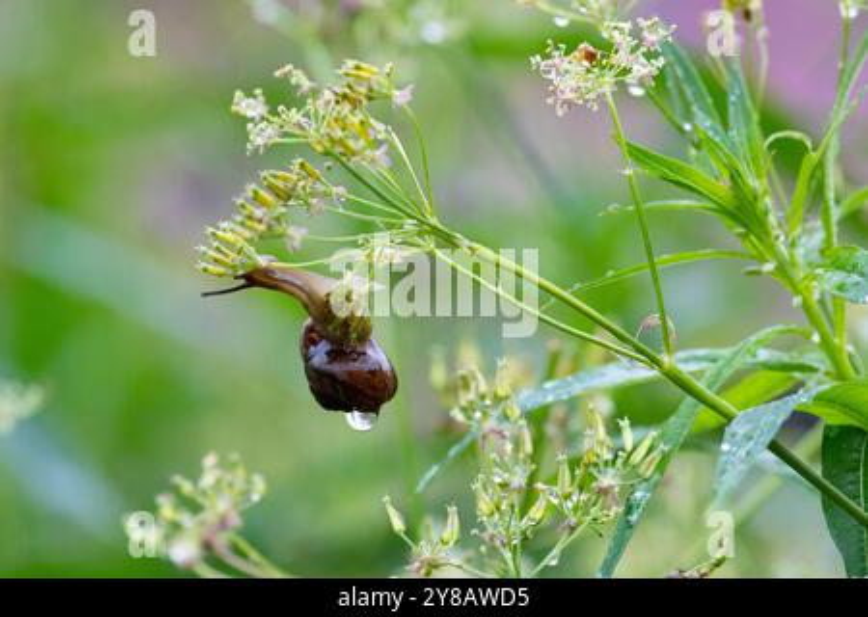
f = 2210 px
the plant stem near 643,226 breadth: 0.1 cm
true width of the brown snail shell near 346,373: 1.5 cm
length (the umbel flower head near 604,64): 1.9 cm
front-most of the plant stem near 643,226, the green leaf near 625,378: the plant stem
